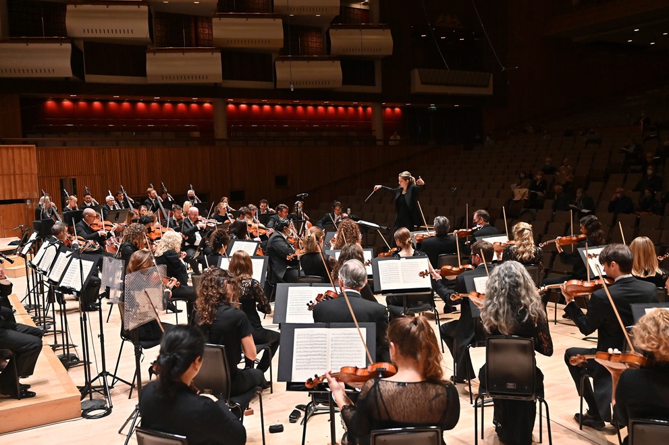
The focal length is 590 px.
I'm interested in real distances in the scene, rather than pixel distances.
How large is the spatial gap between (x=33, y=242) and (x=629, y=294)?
6610 mm

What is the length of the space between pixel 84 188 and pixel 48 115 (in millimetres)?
3948

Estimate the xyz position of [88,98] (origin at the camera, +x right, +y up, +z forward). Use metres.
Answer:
(-7.65, 3.84, 18.28)

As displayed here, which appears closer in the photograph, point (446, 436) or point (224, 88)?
point (446, 436)

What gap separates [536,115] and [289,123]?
945cm

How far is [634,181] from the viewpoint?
11205 millimetres

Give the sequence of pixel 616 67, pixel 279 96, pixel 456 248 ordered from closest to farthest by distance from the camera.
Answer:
1. pixel 456 248
2. pixel 279 96
3. pixel 616 67

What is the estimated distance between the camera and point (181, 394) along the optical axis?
265cm

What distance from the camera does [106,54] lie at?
16476mm

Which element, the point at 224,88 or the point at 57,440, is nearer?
the point at 57,440

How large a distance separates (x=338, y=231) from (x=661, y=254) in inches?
180

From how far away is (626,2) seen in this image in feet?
58.4

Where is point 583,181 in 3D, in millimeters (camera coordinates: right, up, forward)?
(5517, 912, 12972)

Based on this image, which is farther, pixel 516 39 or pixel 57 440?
pixel 516 39

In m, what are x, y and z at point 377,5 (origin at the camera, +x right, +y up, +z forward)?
(1.47, 7.35, 19.91)

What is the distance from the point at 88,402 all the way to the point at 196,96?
13712 millimetres

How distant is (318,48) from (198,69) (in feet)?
16.7

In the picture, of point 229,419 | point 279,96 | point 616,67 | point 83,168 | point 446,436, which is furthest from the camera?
point 616,67

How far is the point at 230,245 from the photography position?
7.39 metres

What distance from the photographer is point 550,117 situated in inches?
884

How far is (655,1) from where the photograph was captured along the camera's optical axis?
1699cm

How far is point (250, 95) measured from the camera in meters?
18.3

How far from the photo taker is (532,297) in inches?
158
